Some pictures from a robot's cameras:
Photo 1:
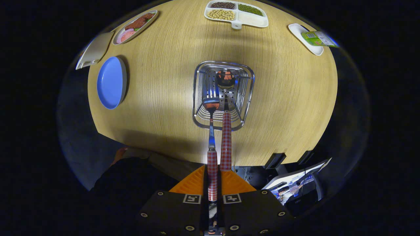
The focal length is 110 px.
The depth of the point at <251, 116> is 245 millimeters.
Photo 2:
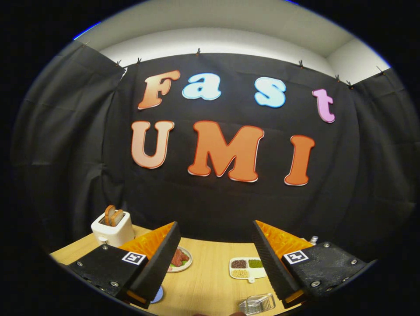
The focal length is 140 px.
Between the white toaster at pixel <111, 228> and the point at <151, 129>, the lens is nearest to the white toaster at pixel <111, 228>.
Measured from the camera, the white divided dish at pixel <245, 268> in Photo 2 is 382 millimeters away.
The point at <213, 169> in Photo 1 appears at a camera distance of 111 millimeters.
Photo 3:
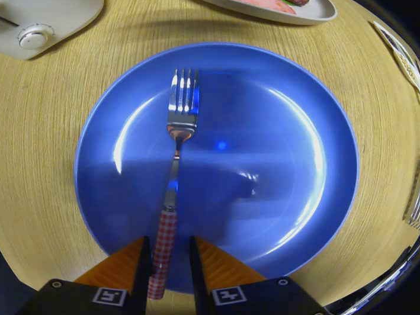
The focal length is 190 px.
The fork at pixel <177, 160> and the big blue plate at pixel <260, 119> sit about 70 millimeters from each other.
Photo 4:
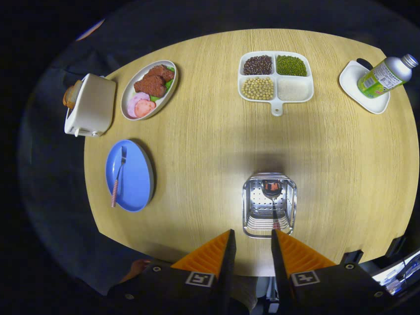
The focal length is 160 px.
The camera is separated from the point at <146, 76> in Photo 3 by 117 millimeters.
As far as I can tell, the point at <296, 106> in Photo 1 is 213 millimeters from the camera.
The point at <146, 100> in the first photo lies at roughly 252 millimeters from the camera.
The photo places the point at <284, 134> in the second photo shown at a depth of 673 millimeters.
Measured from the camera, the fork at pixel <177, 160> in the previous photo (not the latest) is 134 millimeters away.
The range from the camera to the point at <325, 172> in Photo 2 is 622 millimeters.
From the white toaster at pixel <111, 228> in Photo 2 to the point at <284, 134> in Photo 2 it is 913 millimeters.
